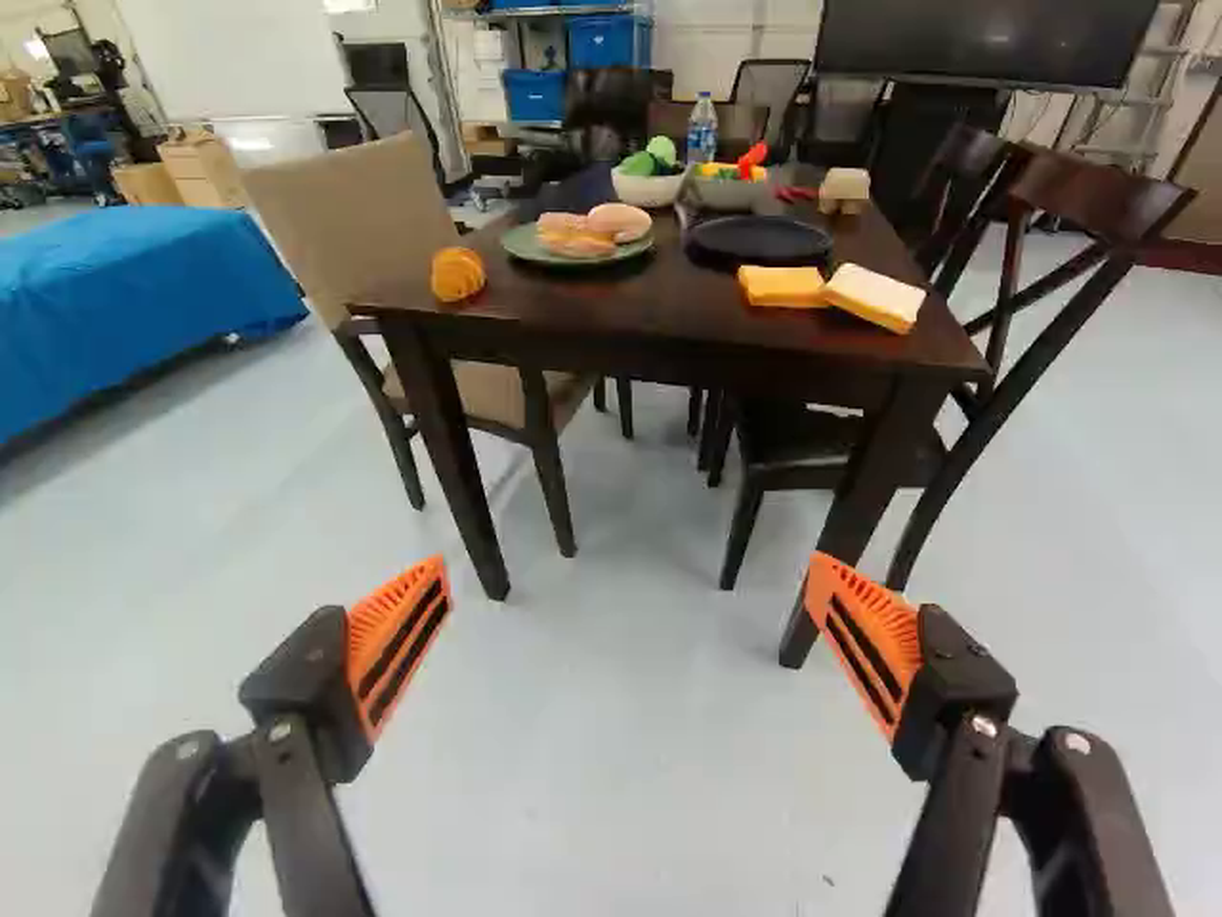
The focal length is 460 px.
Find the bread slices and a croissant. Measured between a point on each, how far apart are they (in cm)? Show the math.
Bread slices: at (873, 297), depth: about 54.0 cm
Croissant: at (457, 276), depth: about 57.4 cm
Gap across the image: about 51.1 cm
Depth gap = 57.4 - 54.0 = 3.4 cm
Straight-line distance = sqrt(gap across the image^2 + depth gap^2) = sqrt(51.1^2 + 3.4^2) = 51.2 cm
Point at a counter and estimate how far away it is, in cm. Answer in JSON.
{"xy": [631, 316], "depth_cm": 56.9}
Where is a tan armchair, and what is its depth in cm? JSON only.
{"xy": [348, 220], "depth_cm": 87.1}
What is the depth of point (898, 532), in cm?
118.0
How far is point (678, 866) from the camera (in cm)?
71.1
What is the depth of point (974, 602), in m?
1.032
